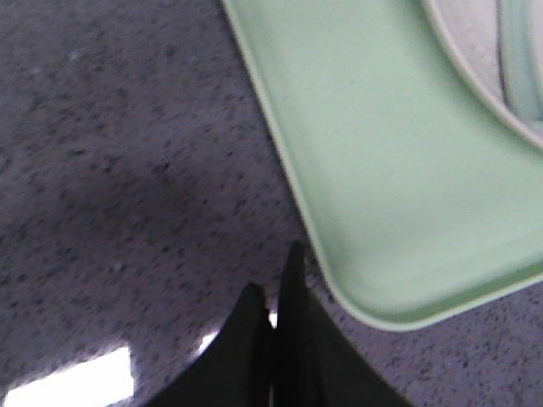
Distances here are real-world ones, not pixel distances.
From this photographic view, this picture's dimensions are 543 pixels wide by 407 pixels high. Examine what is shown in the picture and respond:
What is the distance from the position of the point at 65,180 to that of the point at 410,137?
0.148 metres

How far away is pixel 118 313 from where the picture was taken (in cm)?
22.2

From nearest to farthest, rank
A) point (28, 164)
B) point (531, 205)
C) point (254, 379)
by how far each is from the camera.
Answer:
point (254, 379) < point (28, 164) < point (531, 205)

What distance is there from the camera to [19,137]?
0.716ft

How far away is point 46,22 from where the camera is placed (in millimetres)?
221

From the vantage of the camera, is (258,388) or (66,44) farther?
(66,44)

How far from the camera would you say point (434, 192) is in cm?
24.4

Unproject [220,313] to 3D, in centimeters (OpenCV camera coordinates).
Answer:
(-2.2, 4.6, 22.8)

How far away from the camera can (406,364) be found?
0.240 m

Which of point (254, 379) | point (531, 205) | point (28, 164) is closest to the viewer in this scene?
point (254, 379)

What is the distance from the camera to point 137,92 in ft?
0.742

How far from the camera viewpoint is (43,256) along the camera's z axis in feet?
0.715

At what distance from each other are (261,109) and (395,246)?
85 millimetres

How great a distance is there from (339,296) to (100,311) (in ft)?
0.318

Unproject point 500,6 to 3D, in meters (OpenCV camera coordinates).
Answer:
(0.105, -0.090, 0.246)

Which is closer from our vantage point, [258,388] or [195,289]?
[258,388]

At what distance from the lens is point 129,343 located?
0.727ft

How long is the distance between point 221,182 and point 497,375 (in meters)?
0.154

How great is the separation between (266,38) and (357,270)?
108 mm

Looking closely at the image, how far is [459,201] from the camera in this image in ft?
0.807

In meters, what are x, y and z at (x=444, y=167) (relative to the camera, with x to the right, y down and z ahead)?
(0.079, -0.017, 0.245)

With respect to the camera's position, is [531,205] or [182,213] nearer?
[182,213]

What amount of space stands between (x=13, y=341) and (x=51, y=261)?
33 millimetres
